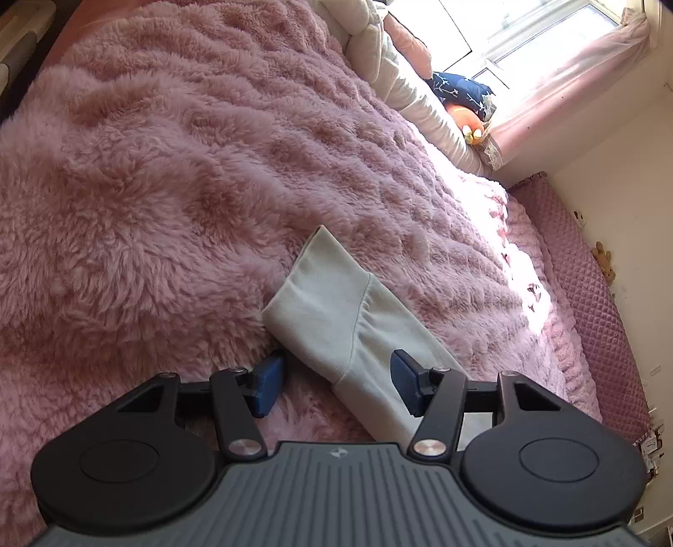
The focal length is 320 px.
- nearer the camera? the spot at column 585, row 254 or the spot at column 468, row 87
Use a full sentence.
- In this photo, of the spot at column 585, row 254 and the spot at column 468, row 87, the one closer to the camera is the spot at column 468, row 87.
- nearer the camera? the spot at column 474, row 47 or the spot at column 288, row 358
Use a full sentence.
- In this photo, of the spot at column 474, row 47 and the spot at column 288, row 358, the one closer to the camera is the spot at column 288, row 358.
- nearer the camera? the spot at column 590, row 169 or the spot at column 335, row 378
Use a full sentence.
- In this photo, of the spot at column 590, row 169 and the spot at column 335, row 378, the one closer to the camera is the spot at column 335, row 378.
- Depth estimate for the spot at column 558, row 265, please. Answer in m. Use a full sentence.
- From the lens, the spot at column 558, row 265 is about 1.64 meters away.
